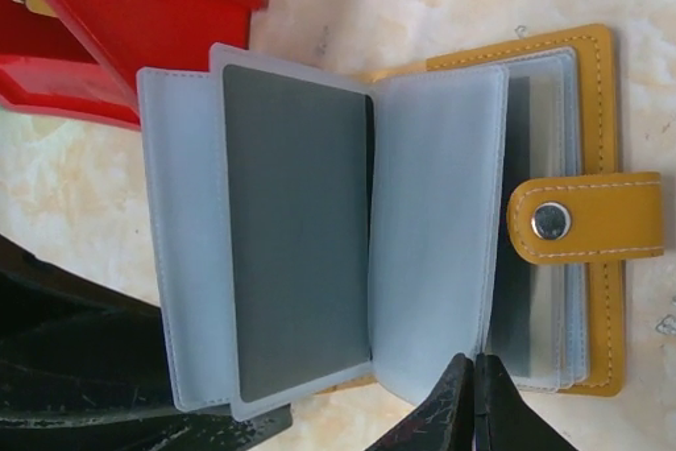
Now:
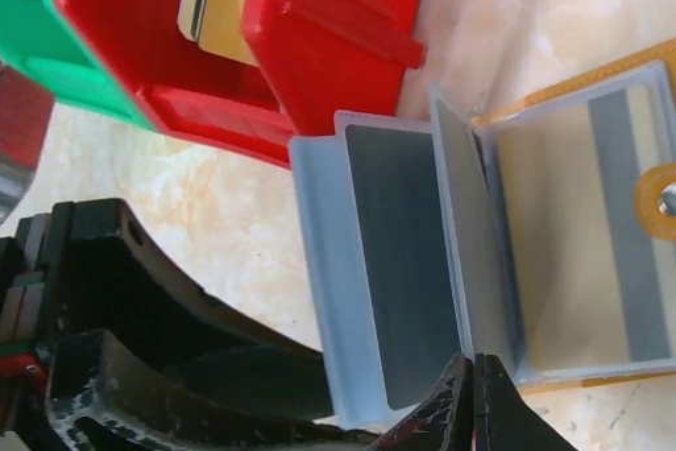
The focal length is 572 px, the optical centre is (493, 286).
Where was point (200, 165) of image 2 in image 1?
[70, 145]
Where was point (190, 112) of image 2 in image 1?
[33, 83]
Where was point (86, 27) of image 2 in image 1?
out of view
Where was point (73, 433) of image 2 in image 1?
out of view
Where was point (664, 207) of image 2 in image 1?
moved
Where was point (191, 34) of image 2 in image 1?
out of view
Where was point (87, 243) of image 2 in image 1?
moved
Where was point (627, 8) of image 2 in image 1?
out of view
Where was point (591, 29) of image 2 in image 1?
out of view
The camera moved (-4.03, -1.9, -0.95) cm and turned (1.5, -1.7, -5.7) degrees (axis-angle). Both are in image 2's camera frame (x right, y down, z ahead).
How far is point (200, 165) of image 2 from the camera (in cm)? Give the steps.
Same point in image 1: (70, 145)
Lens distortion: small
Without the rotation = (70, 145) rotated by (-1.5, 1.7, 5.7) degrees = (113, 124)
Shift in x = 113 - 200 = -87 px
Pixels from centre = 113 - 493 = -380 px
Depth = (focal length * move right - pixels from centre * move ahead) / shift = (572 * (-4.03) - (-380) * (-0.95)) / (-87) = (-2305.16 - 361) / (-87) = -2666.16 / (-87) = 30.6 cm
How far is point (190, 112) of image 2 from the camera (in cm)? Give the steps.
Same point in image 1: (33, 83)
Lens distortion: too large to triangulate
Depth by eye: about 24.1 cm
